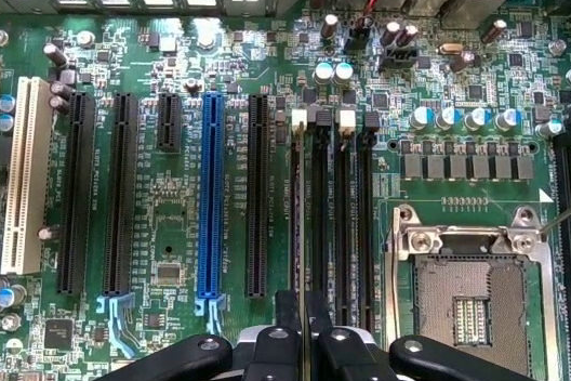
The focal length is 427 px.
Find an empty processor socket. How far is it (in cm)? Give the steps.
Location: (469, 315)
Edge pixels: (417, 314), (525, 314)
Size in the image = 525 - 417 = 108 px
Actual size: about 4.8 cm
Depth = focal length * actual size / size in the image = 427 * 4.8 / 108 = 19.0 cm
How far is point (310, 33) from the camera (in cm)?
20.6
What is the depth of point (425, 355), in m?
0.100
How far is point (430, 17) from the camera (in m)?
0.207
